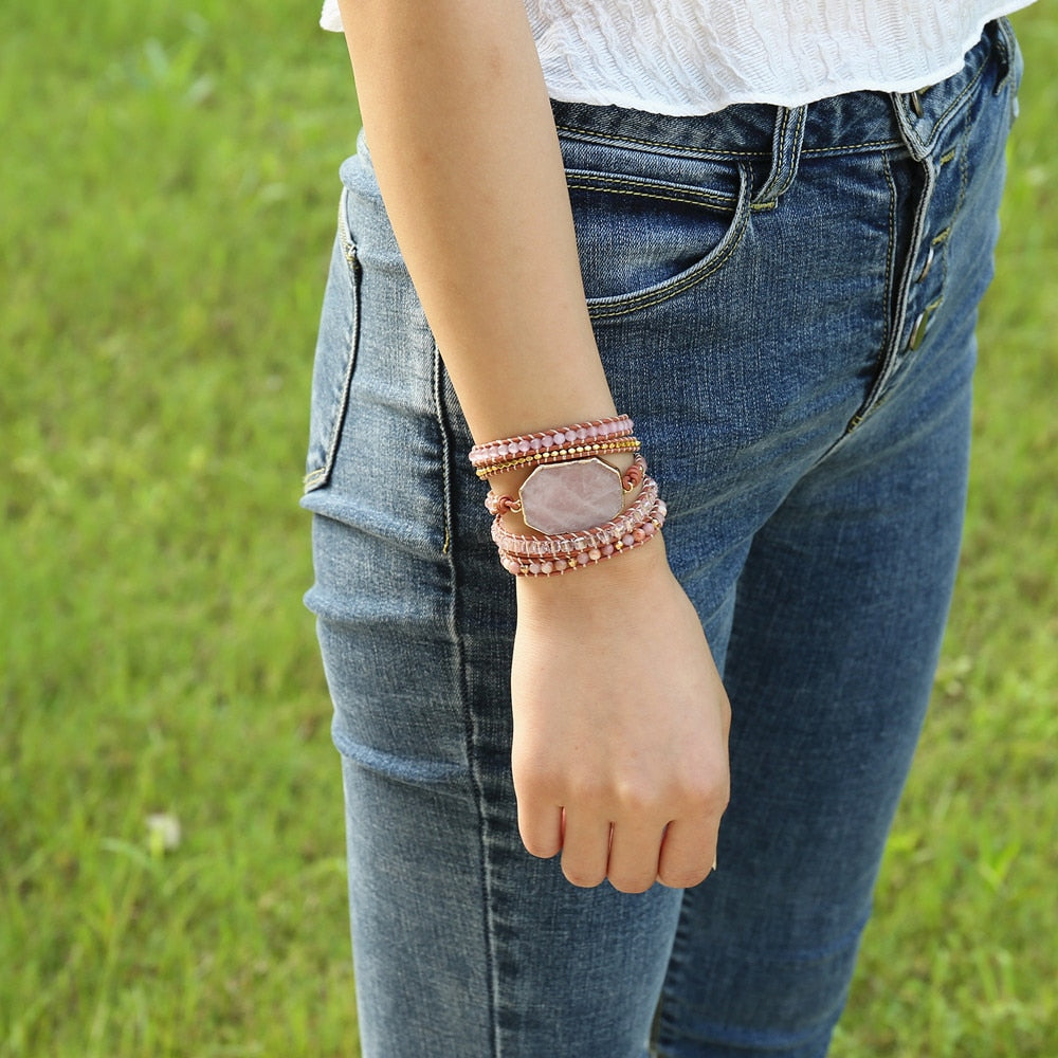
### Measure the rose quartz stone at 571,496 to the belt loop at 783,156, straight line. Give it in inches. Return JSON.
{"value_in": 6.3}

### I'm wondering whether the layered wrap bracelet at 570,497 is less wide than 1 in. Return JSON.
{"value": false}

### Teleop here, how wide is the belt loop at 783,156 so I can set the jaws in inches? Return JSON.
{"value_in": 0.5}

